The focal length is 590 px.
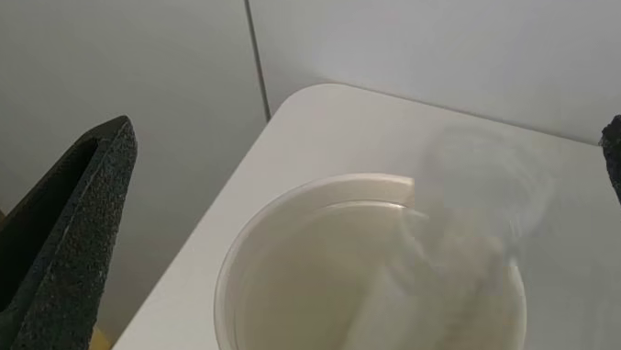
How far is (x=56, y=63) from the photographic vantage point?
1.543 ft

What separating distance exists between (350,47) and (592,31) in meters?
0.123

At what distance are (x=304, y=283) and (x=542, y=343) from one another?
0.128 metres

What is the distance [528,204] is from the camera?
29.3cm

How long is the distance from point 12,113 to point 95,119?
116mm

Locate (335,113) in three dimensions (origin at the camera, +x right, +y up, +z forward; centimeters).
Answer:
(1.4, 3.5, 33.3)

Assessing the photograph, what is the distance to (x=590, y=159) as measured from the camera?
298mm

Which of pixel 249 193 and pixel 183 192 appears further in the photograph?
pixel 183 192

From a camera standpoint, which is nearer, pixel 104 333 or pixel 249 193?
pixel 249 193

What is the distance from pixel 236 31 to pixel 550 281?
0.221 meters

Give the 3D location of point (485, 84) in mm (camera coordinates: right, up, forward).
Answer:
(91, 47, 303)

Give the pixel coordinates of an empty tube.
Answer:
[418,304]

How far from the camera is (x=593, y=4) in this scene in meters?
0.246

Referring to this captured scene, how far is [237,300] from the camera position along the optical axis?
0.171m

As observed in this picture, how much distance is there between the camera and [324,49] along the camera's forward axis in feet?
1.094

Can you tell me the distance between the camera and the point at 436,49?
0.980 ft

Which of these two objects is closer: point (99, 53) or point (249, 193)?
point (249, 193)

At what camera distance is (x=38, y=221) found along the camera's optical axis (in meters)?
0.092
